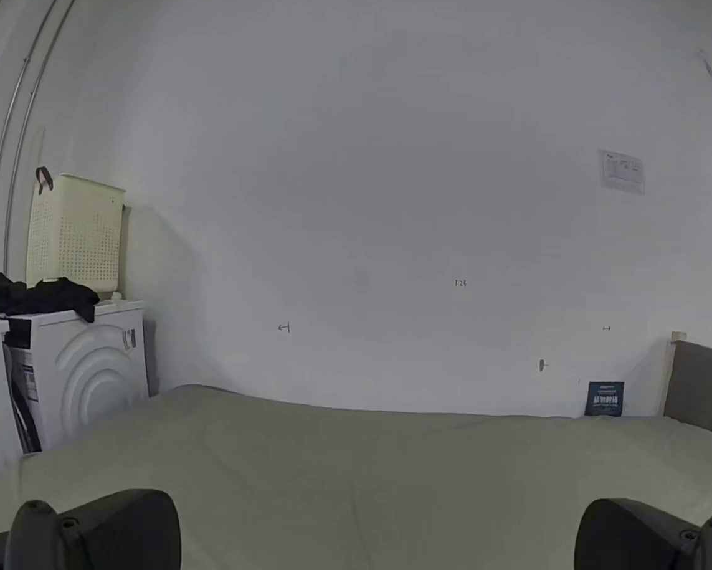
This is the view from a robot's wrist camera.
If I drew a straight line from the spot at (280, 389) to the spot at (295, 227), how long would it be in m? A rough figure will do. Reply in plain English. The straight-line distance between the spot at (280, 389) and the spot at (295, 227) is 0.6 meters.
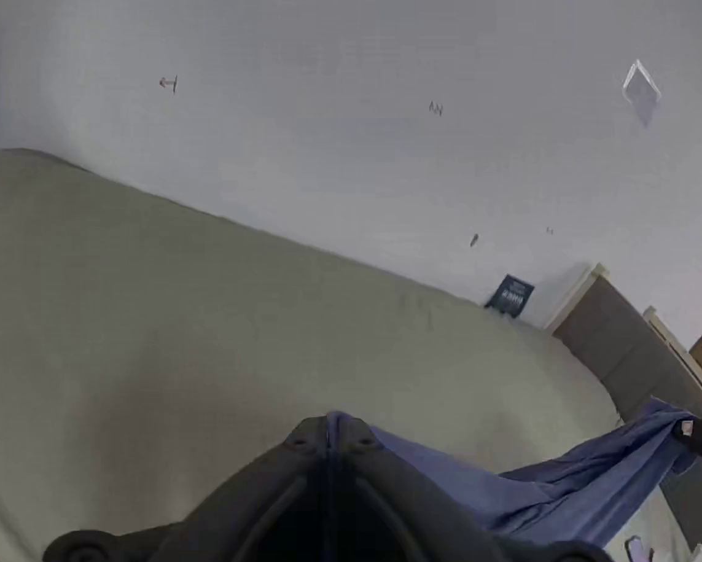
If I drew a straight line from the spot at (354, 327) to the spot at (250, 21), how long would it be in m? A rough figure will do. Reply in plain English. The straight-line distance between the spot at (354, 327) and the spot at (250, 21) is 0.7 meters.
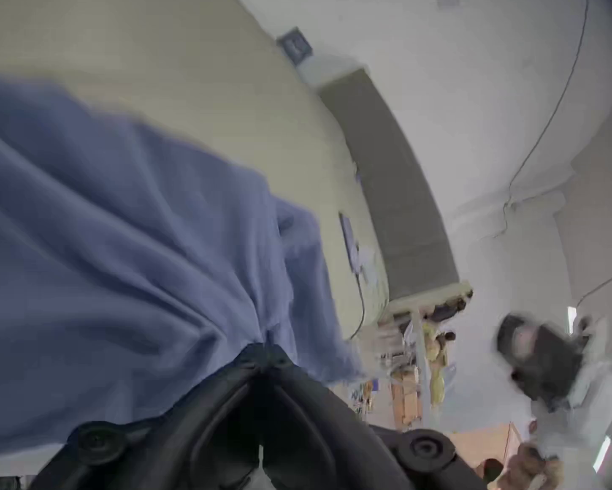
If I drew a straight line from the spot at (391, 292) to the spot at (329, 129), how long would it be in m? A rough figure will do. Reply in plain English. The straight-line distance between the spot at (391, 292) and the spot at (329, 129) is 0.6 meters.
